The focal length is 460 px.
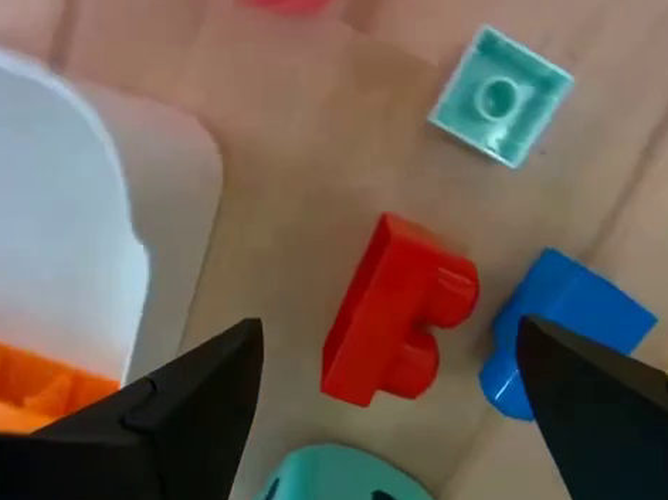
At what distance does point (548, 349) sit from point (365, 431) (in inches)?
5.10

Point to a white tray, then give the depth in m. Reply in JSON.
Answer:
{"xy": [9, 208], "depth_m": 0.195}

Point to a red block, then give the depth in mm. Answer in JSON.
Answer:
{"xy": [397, 315], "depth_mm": 152}

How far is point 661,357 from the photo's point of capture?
17.5cm

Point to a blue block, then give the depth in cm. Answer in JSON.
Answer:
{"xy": [582, 303], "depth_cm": 14.3}

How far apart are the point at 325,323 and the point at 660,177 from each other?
0.447 feet

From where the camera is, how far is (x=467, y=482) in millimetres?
201

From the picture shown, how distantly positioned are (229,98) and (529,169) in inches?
4.46

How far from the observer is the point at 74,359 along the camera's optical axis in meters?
0.21

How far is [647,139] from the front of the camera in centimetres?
15.6

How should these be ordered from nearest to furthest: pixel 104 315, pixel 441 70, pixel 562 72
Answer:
pixel 562 72 → pixel 441 70 → pixel 104 315

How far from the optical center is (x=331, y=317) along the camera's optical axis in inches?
7.44

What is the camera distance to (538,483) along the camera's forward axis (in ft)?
0.65

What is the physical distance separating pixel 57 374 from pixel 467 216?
18.4 centimetres

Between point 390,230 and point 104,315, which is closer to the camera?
point 390,230

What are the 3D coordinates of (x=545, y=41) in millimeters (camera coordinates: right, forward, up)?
(72, 153, 71)

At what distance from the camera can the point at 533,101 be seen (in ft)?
0.45

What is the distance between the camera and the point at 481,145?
142 mm

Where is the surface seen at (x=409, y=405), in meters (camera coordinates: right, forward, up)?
(0.032, 0.195, -0.067)

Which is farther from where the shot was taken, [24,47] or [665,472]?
[24,47]

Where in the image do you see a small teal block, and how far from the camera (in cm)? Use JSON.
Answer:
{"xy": [502, 95], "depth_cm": 13.9}
